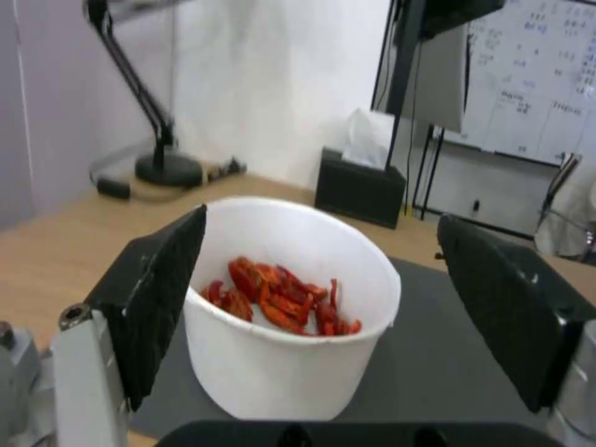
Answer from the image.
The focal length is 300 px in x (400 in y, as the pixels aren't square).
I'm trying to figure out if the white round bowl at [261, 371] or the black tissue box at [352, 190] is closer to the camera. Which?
The white round bowl.
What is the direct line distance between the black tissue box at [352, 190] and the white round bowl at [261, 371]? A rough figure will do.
Around 52 centimetres.
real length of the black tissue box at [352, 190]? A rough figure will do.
Around 20 centimetres.
